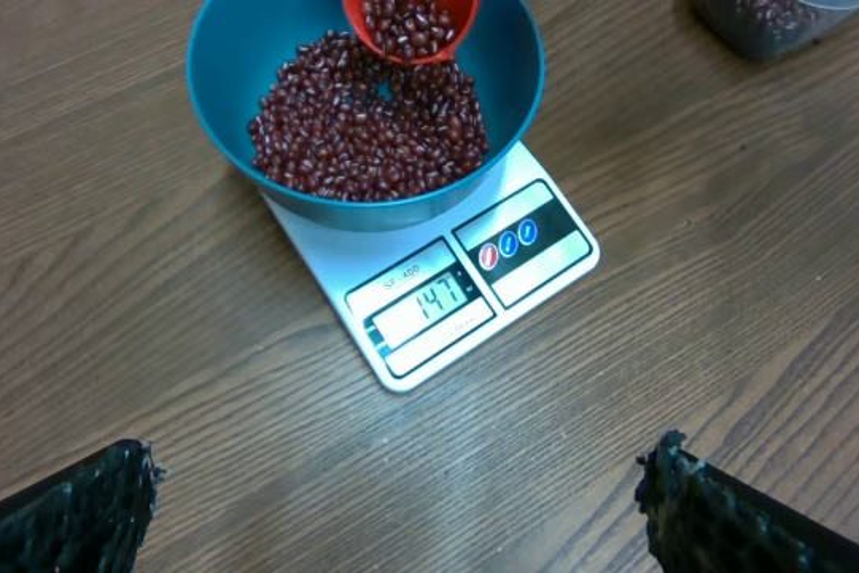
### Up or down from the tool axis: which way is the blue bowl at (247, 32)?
In the tool frame, the vertical direction toward the blue bowl at (247, 32) is up.

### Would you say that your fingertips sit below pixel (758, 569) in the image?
No.

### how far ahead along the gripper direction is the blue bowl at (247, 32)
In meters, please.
I'd say 0.231 m.

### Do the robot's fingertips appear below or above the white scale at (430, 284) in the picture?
The robot's fingertips appear below the white scale at (430, 284) in the picture.

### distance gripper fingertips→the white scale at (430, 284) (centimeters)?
20.0 cm.

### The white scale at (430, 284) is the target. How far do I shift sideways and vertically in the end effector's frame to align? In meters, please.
It's 0.014 m right and 0.054 m down in the gripper's frame.

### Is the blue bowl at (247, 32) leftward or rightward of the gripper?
I'm going with left.

